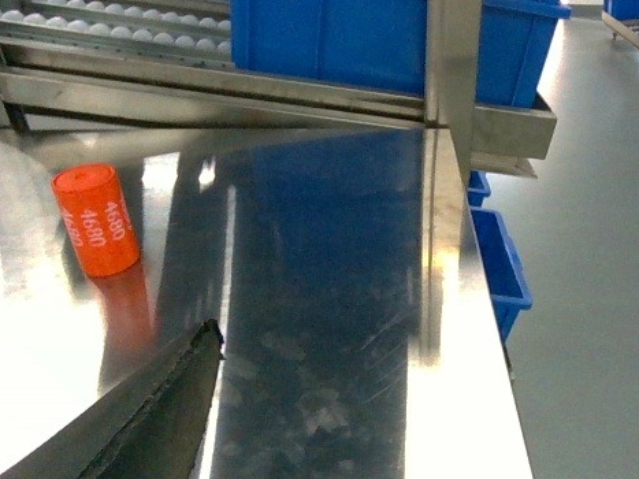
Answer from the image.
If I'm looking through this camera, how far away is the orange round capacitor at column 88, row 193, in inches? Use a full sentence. Measured from the camera, the orange round capacitor at column 88, row 193 is 16.5 inches away.
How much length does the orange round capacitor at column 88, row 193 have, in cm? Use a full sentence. Physically, the orange round capacitor at column 88, row 193 is about 9.2 centimeters in length.
